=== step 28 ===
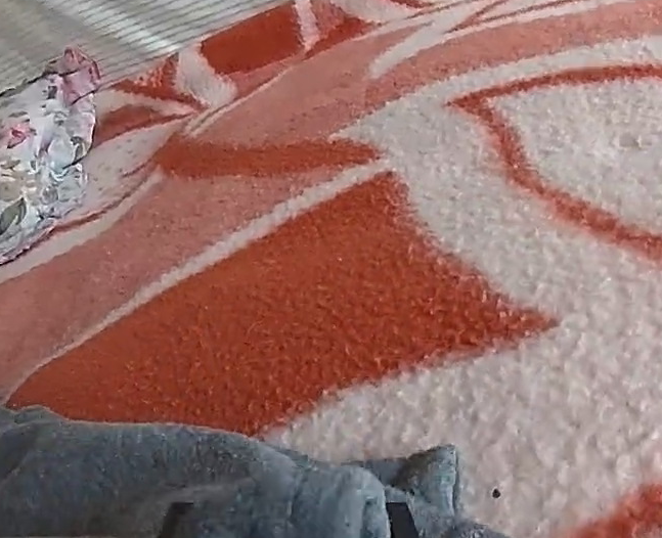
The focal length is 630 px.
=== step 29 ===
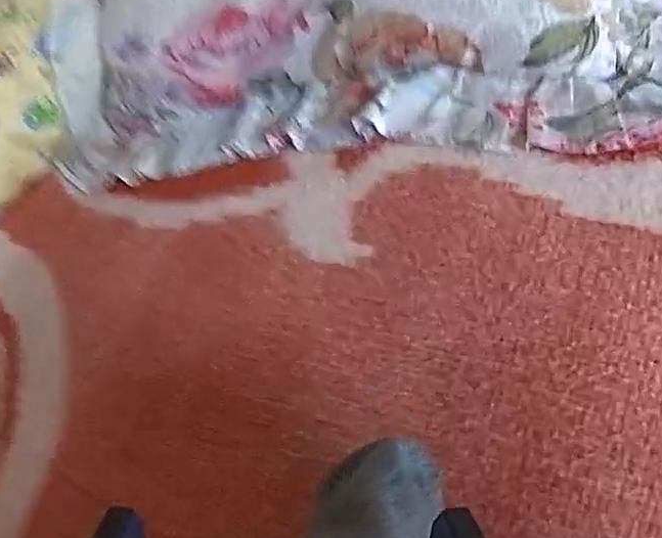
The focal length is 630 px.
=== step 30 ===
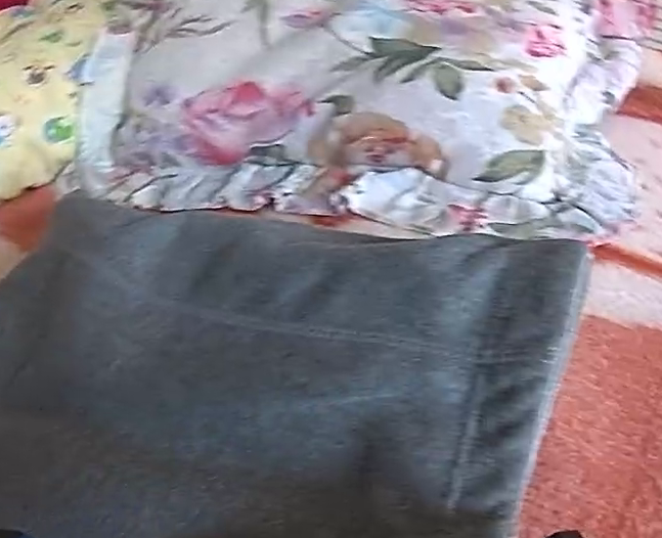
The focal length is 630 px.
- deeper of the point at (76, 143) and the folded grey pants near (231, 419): the point at (76, 143)
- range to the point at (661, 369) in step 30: 287 mm
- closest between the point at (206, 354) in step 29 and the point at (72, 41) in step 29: the point at (206, 354) in step 29
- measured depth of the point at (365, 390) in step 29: 259 mm
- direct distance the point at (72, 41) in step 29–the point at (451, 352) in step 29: 375 mm
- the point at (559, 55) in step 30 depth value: 424 mm
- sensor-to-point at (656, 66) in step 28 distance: 316 mm
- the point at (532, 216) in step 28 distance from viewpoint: 261 mm
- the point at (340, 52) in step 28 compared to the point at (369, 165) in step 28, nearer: the point at (369, 165) in step 28
